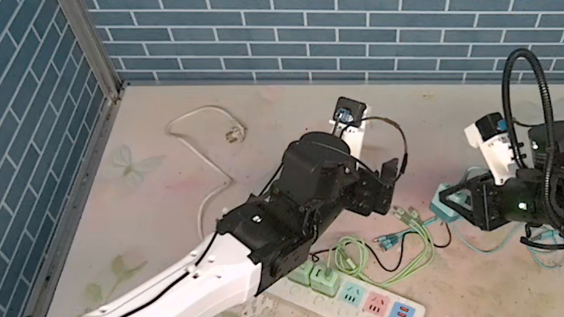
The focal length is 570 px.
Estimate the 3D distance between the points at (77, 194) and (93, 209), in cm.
10.8
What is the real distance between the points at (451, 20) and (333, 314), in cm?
61.6
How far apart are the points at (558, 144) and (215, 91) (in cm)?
81.1
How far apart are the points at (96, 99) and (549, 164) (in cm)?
98.4
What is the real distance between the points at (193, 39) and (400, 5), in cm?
43.2
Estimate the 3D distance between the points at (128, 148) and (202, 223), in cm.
25.4
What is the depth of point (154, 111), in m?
1.21
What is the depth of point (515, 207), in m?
0.72
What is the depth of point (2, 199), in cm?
90.2
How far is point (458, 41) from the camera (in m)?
1.19
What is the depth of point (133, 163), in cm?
110.9
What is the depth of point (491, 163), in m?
0.76
